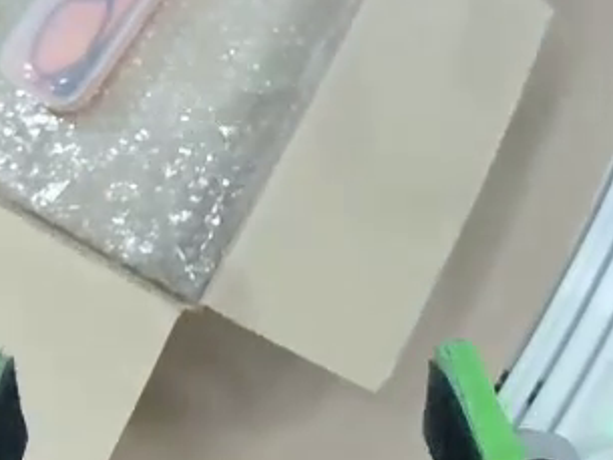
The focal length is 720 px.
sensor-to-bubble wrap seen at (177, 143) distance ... 41.8 centimetres.
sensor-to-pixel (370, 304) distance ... 31.8 centimetres.
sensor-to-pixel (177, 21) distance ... 42.7 centimetres.
